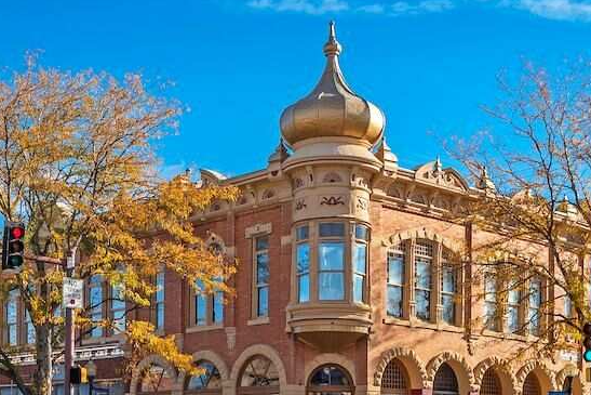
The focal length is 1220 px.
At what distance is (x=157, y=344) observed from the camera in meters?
34.0

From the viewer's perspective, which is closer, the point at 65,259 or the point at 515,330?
the point at 65,259

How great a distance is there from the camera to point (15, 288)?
33.9 meters

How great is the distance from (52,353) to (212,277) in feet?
24.8

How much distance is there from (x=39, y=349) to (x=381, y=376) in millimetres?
11319

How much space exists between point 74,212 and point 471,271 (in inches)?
540

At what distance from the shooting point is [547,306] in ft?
144

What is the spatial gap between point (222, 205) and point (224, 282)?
3.41 m

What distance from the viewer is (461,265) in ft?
122

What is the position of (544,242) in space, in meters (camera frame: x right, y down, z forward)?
(7.48, 1.38, 37.05)

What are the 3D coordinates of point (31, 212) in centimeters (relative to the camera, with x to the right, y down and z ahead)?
(-726, 42, 3361)

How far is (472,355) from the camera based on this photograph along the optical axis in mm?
42267

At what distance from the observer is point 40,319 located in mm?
33163

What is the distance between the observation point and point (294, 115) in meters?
38.3

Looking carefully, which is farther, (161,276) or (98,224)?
(161,276)

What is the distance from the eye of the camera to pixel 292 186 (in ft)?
128

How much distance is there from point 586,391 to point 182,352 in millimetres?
16354

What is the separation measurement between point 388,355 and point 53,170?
40.5ft

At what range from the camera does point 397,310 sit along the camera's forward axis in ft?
131

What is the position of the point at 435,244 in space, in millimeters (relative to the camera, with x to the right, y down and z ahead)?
(4729, 1575, 41367)

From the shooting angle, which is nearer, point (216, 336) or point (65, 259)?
point (65, 259)
